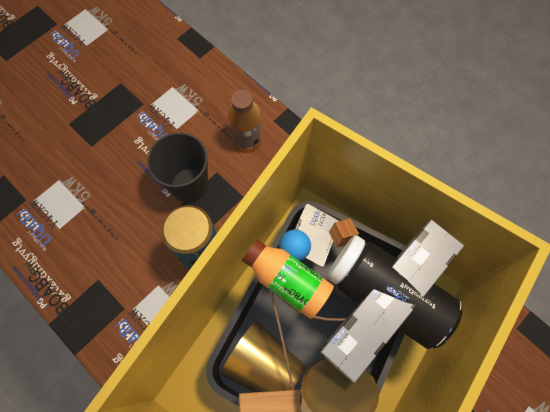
Tell me if the jar seen at (380, 275) is farther away than pixel (143, 29). Yes or no?
no

How much distance separates the camera from the cup seen at (262, 362)?
57.9 centimeters

Which is at a greater distance from the camera, the card seen at (317, 233) or pixel (161, 202)?
pixel (161, 202)

The ball seen at (295, 244) — depth?
56.1 centimeters

